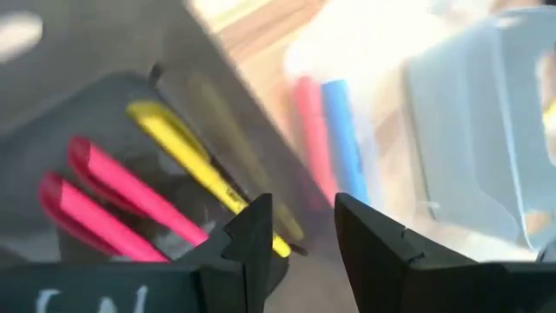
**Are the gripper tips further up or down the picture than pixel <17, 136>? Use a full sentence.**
The gripper tips are further down in the picture.

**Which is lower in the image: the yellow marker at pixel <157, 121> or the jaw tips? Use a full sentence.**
In the image, the jaw tips appear lower than the yellow marker at pixel <157, 121>.

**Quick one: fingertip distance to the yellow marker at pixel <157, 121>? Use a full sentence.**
The Euclidean distance from the gripper fingertips to the yellow marker at pixel <157, 121> is 9.2 cm.

